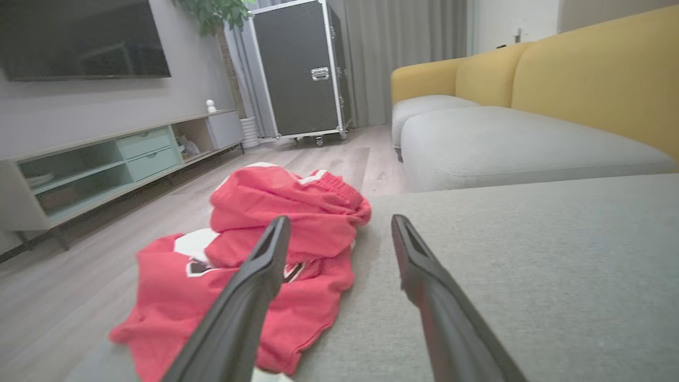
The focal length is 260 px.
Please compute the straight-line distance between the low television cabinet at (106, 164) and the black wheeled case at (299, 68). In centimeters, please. ~169.7 cm
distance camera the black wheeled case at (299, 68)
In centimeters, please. ~240.4 cm
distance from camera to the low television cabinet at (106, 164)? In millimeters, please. ~1550 mm
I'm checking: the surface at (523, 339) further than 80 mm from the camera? Yes
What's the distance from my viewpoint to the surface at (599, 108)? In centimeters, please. ~81.3 cm
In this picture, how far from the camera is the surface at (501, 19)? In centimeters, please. ~212.4 cm
